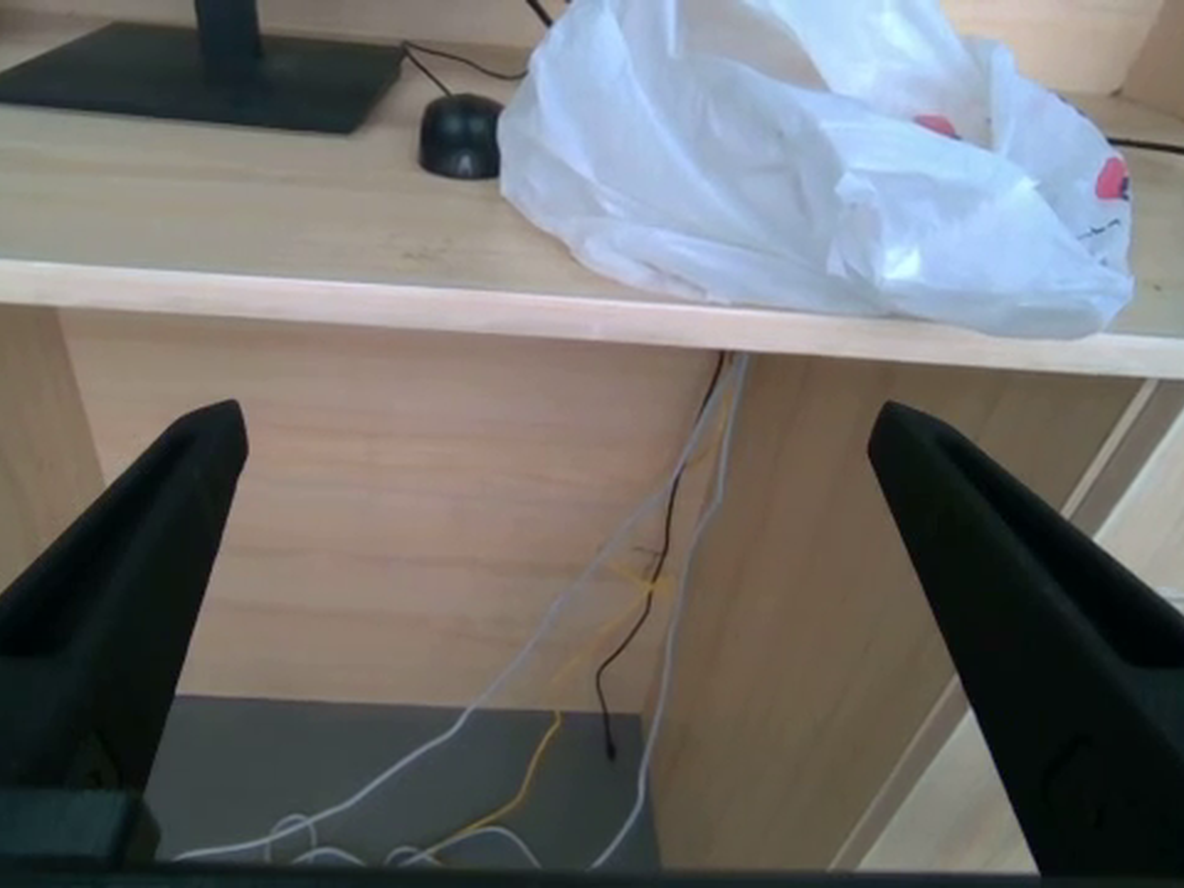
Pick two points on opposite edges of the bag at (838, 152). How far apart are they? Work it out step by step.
True span ≈ 28.6 cm
Opposite edges: (503, 115), (1128, 185)
Span in pixels = sqrt((1128 - 503)^2 + (185 - 115)^2) = 629 px
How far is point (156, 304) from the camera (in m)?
0.320
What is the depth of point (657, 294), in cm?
32.5
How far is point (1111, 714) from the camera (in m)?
0.077
